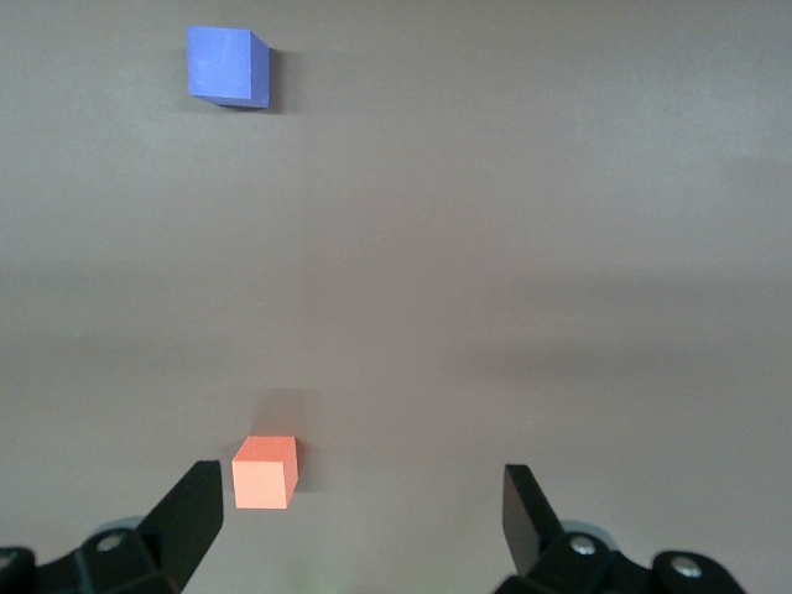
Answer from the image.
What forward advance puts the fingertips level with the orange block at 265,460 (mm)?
373 millimetres
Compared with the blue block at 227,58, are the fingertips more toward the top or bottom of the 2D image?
Bottom
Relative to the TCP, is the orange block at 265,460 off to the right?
No
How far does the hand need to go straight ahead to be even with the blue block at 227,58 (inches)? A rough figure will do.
12 inches
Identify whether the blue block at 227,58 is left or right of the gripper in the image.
Left
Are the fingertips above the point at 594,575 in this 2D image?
Yes
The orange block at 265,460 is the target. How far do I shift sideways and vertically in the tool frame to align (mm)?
141 millimetres to the left; 172 millimetres down
